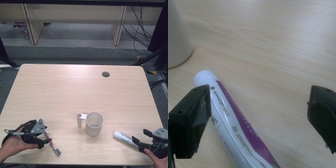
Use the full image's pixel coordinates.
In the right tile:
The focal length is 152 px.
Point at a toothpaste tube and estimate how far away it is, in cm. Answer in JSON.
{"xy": [232, 117], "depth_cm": 13.3}
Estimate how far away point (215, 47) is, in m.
0.243
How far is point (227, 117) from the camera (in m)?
0.131
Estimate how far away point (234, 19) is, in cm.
28.7
